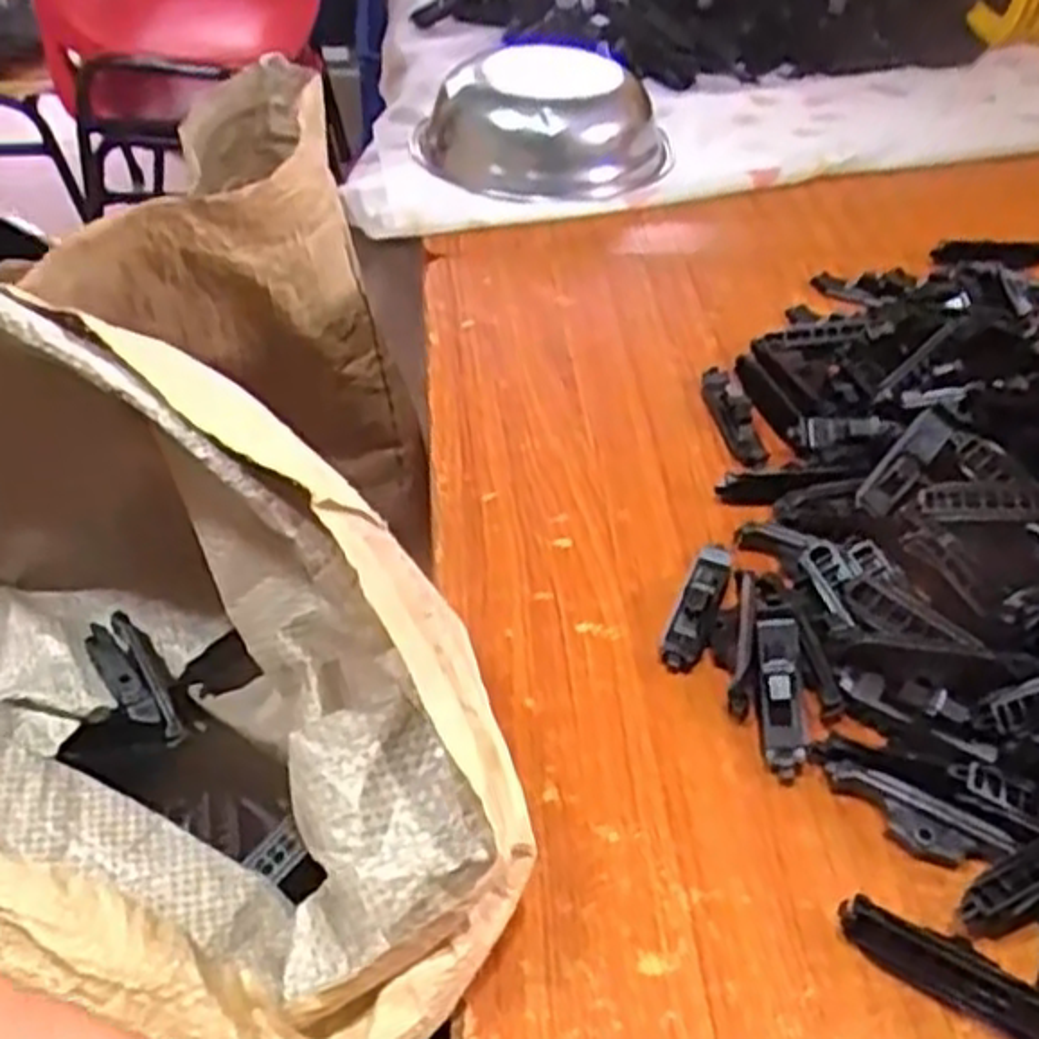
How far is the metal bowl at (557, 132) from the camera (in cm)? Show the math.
Endpoints: (414, 139), (667, 139)
Physical span ~ 19.4 cm
Span in the image = 667 - 414 = 253 px
Focal length ~ 1100 px
Distance from the camera = focal length * physical span / span in the image = 1100 * 19.4 / 253 = 84.3 cm
